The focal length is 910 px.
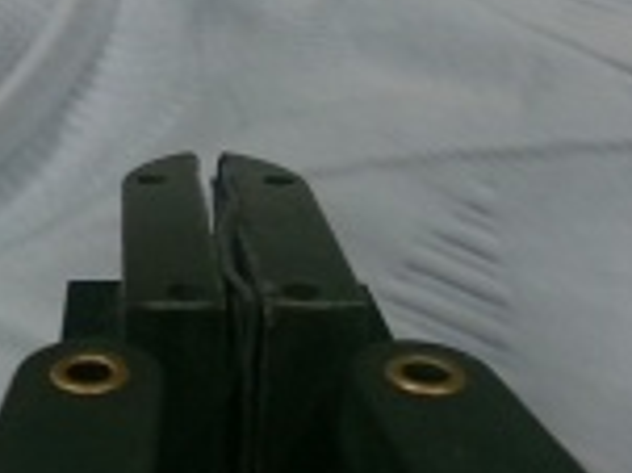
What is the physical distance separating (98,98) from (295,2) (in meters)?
0.052

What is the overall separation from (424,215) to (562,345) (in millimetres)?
28

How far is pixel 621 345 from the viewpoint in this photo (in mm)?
134

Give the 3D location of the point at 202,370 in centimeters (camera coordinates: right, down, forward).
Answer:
(-1.1, 1.2, 8.3)

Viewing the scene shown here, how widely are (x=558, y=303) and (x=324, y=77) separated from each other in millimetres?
62

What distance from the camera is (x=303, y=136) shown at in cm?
16.1

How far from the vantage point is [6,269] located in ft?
0.488

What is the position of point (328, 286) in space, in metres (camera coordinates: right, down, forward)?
(0.001, 0.005, 0.086)

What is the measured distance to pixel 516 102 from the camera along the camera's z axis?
0.156 m

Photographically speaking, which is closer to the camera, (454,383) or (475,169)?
(454,383)

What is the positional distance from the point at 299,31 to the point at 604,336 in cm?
8.4

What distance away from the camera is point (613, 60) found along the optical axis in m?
0.159

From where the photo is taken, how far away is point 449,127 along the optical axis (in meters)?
0.154

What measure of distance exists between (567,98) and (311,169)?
41mm

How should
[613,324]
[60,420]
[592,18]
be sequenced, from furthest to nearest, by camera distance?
[592,18] → [613,324] → [60,420]

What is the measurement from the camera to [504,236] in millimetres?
145

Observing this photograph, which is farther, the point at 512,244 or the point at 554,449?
the point at 512,244

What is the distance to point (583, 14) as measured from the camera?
0.172m

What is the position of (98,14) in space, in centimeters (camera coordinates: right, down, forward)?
(-5.3, -5.3, 21.5)

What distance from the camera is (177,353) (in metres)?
0.082

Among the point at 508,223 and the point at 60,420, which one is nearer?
the point at 60,420

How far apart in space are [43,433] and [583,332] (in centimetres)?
9.1

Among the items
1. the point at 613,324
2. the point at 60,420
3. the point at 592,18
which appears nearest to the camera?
the point at 60,420
